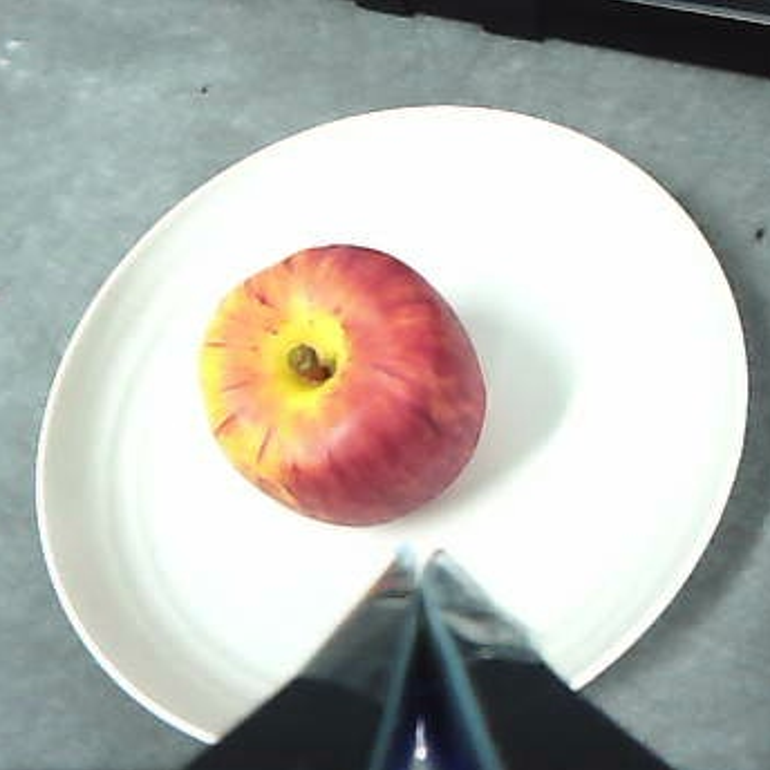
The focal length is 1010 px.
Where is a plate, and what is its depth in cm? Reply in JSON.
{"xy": [592, 296], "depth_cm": 29.5}
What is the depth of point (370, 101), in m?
0.366
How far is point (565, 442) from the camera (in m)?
0.280
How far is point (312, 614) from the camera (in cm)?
27.5
